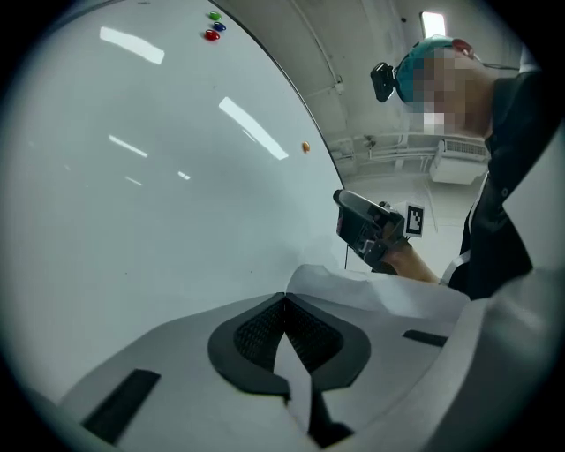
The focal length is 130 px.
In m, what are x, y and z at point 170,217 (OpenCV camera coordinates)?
(-0.107, -0.009, 0.106)

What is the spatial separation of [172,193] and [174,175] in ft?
0.062

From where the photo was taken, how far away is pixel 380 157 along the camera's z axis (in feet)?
6.070

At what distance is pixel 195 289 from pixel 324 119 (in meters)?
2.286

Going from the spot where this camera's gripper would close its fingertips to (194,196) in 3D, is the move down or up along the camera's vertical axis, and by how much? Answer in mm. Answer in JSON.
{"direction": "up", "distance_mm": 86}

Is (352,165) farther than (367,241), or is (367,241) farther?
(352,165)

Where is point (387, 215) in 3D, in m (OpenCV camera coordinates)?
(0.192, -0.021, 0.206)

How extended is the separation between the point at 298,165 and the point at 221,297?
1.009ft

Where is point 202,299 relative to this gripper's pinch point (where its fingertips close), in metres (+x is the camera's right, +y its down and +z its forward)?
(-0.099, 0.029, 0.018)

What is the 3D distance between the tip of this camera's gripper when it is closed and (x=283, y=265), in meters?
0.148

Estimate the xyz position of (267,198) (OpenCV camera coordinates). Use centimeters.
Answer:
(-2.4, -4.9, 21.9)

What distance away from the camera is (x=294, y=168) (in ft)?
0.948

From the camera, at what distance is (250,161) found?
0.612ft

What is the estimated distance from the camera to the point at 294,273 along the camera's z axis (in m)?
0.287

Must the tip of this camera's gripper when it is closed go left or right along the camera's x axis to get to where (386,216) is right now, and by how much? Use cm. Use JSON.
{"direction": "right", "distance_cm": 18.1}

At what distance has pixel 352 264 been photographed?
202.4 centimetres

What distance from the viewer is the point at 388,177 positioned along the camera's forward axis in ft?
6.890

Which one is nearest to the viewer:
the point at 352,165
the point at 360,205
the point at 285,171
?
the point at 360,205

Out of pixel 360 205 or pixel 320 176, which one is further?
pixel 320 176

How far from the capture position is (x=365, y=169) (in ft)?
7.496

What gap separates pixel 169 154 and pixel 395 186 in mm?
2993

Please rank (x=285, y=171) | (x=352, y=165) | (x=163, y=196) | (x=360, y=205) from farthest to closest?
(x=352, y=165)
(x=285, y=171)
(x=360, y=205)
(x=163, y=196)

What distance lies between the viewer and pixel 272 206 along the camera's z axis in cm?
22.8

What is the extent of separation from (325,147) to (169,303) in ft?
2.076

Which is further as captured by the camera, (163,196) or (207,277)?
(207,277)

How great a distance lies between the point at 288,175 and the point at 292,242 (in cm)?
14.2

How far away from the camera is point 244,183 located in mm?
179
